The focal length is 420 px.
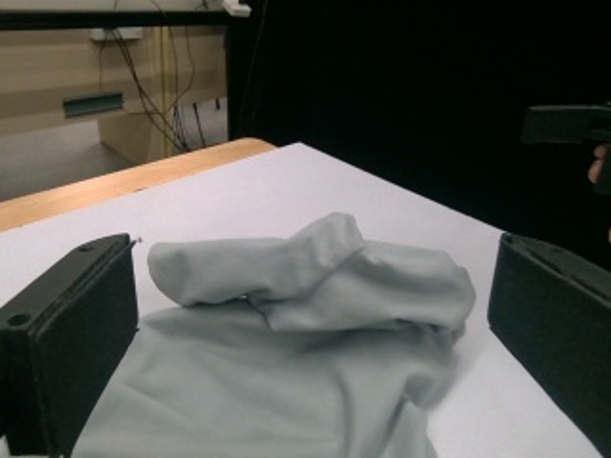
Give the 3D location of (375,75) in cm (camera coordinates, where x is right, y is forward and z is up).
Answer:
(15.8, 97.6, 35.6)

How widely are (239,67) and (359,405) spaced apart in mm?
1320

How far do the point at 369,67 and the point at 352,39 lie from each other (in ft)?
0.279

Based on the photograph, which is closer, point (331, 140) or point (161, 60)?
point (331, 140)

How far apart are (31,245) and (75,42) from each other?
45.78 inches

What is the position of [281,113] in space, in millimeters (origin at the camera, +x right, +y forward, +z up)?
(-77, 1286, 359)

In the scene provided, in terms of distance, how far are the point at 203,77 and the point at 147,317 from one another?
5.003 ft

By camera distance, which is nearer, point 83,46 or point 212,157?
point 212,157

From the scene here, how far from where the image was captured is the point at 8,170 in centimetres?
159.5

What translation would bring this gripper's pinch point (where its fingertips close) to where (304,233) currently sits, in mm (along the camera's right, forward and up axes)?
(0, 132, 5)

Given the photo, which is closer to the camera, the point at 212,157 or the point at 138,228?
the point at 138,228

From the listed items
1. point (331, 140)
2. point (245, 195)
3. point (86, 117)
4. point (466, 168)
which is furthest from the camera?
point (86, 117)

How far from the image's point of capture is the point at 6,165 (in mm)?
1634

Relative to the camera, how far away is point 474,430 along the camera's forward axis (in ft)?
0.841

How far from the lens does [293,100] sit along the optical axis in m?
1.231

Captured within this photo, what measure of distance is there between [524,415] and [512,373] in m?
0.033

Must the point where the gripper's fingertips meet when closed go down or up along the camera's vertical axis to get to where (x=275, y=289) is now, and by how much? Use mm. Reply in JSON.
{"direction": "down", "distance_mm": 28}

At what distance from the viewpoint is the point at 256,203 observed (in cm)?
46.0

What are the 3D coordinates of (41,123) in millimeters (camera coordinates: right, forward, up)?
(-854, 1260, 343)

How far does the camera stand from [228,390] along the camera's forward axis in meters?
0.243

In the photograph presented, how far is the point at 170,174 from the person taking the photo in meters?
0.537

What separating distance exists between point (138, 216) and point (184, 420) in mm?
238

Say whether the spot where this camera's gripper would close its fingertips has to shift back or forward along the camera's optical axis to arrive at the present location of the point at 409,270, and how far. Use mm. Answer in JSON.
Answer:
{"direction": "forward", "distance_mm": 134}

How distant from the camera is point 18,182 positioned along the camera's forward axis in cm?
153.1

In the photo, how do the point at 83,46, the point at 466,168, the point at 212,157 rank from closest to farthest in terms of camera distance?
the point at 212,157 → the point at 466,168 → the point at 83,46

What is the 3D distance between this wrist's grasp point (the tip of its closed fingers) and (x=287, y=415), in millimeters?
158

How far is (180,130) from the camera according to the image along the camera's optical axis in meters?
1.704
